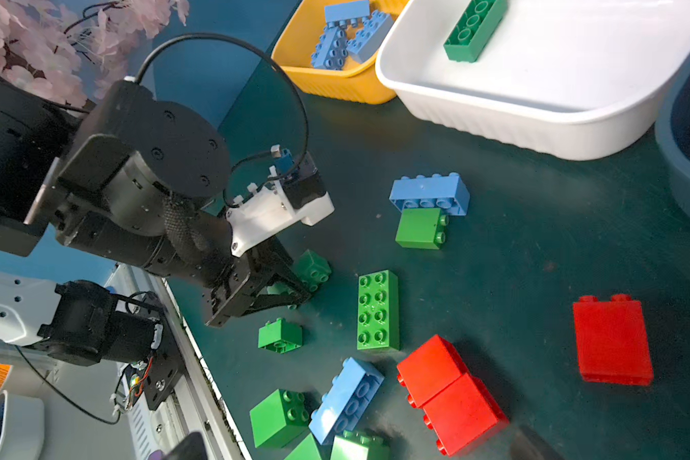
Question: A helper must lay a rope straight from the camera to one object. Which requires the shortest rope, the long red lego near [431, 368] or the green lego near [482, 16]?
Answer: the long red lego

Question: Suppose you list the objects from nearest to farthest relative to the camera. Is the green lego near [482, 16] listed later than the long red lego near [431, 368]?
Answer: yes

